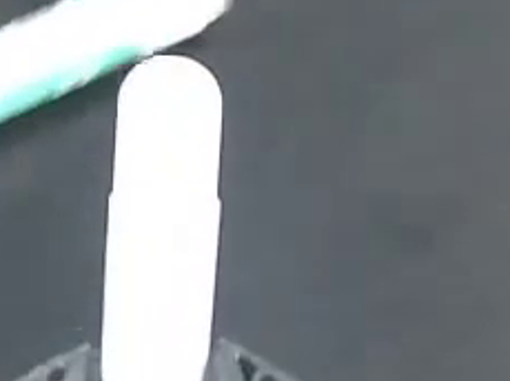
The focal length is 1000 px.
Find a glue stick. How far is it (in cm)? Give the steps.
Pixel: (69, 47)
Edges: (51, 3), (87, 82)
Apparent size = √((87 − 51)² + (82 − 3)²) = 87 px
Actual size ≈ 2.3 cm
Distance from the camera = focal length × actual size / apparent size = 1000 × 2.3 / 87 = 26.4 cm
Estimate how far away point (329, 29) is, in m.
0.288
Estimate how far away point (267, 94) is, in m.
0.282
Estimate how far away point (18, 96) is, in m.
0.269
